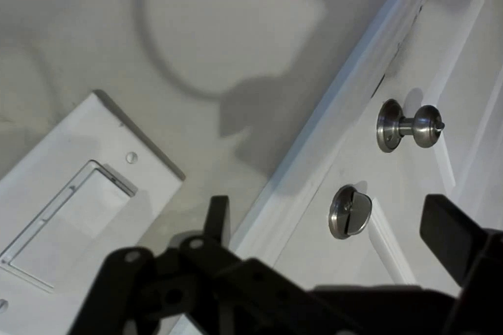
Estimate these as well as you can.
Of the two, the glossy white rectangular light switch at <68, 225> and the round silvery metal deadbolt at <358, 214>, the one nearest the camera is the glossy white rectangular light switch.
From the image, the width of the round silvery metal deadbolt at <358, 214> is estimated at 0.047 metres.
